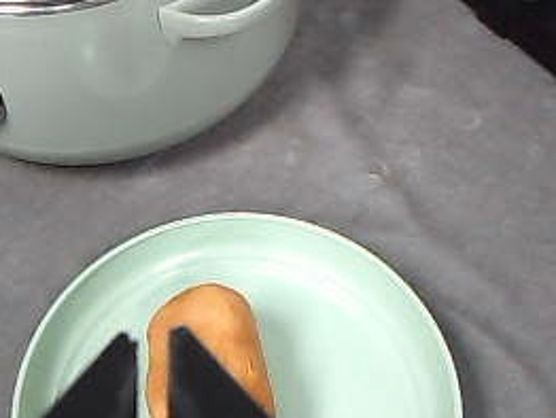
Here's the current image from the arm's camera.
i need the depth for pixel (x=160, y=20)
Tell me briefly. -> About 18.0 in from the camera.
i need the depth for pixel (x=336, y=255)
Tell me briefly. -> About 19.2 in from the camera.
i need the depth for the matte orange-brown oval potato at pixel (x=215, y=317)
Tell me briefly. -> About 17.0 in from the camera.
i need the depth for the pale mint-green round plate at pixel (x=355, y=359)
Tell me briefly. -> About 18.5 in from the camera.
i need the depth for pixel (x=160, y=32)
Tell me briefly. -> About 18.2 in from the camera.
